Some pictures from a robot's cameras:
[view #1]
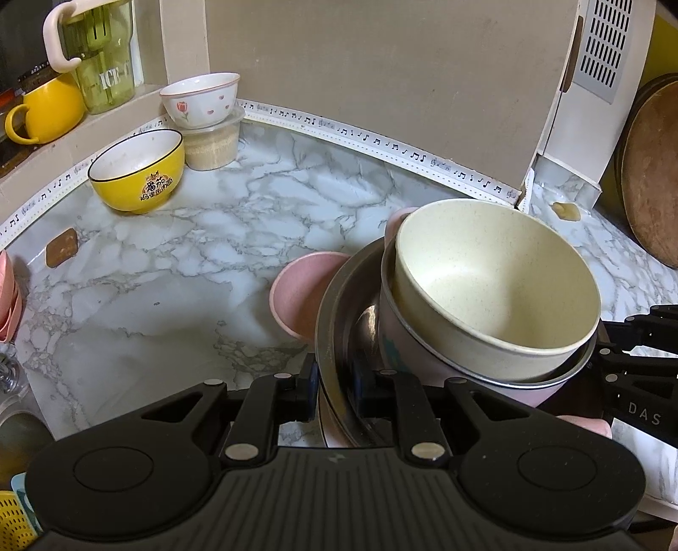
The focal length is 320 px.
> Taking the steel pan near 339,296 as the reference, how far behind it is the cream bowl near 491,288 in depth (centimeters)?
3.0 cm
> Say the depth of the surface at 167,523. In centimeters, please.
3.7 cm
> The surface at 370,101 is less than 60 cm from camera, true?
Yes
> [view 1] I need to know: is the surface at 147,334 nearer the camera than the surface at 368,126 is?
Yes
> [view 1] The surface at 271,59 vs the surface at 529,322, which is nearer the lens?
The surface at 529,322
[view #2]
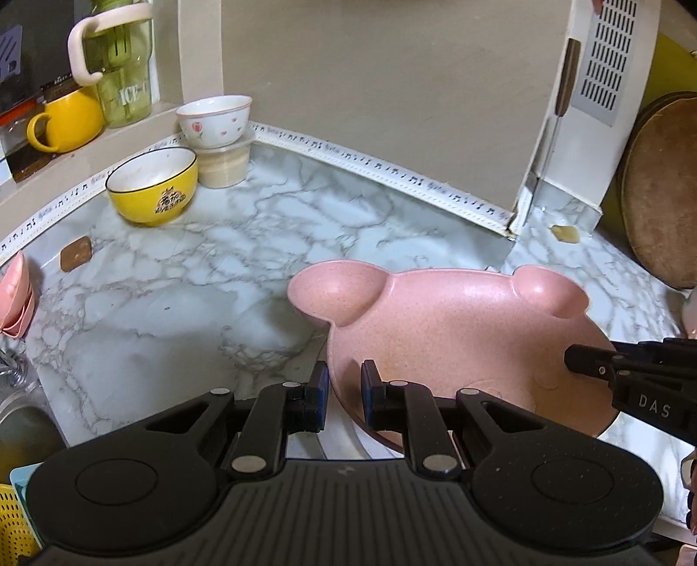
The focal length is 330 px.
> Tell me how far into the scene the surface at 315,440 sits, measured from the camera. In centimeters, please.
22.8 cm
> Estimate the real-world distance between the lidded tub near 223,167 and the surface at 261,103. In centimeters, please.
12.2 cm
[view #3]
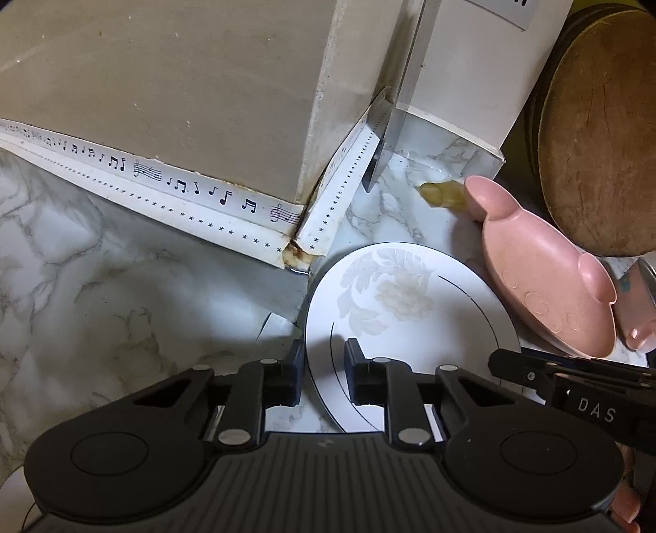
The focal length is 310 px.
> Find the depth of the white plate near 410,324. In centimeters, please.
20.4 cm
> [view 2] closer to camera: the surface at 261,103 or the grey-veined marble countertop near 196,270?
The grey-veined marble countertop near 196,270
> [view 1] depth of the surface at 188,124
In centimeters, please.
35.4 cm
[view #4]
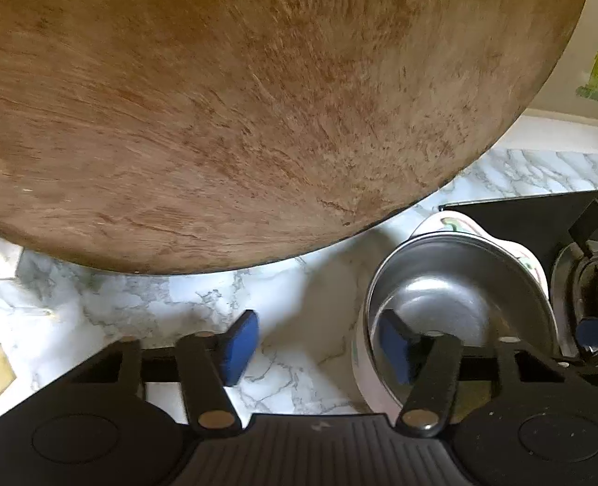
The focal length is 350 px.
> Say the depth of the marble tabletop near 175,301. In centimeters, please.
25.0 cm
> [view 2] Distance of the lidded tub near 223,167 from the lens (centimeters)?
44.3 cm
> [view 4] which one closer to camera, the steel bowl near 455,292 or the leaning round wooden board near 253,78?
The leaning round wooden board
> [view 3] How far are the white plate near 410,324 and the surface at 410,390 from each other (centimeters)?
12.8 cm
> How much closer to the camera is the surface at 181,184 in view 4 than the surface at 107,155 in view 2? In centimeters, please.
18.0 cm
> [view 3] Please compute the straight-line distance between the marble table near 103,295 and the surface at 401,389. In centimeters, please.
19.2 cm
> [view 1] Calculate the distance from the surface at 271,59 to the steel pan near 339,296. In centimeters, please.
37.4 cm
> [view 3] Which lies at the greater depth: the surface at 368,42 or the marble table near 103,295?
The marble table near 103,295
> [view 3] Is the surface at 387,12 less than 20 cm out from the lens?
Yes
